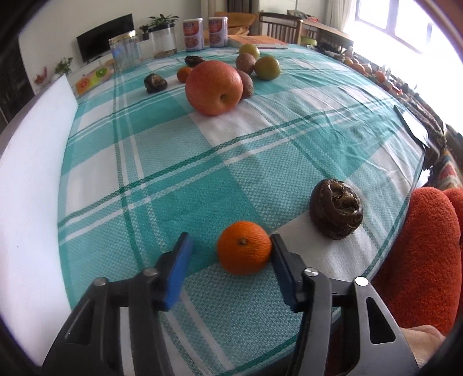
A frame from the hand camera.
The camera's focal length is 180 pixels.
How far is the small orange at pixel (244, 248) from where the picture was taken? about 0.100 metres
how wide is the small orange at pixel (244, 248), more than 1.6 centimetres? yes
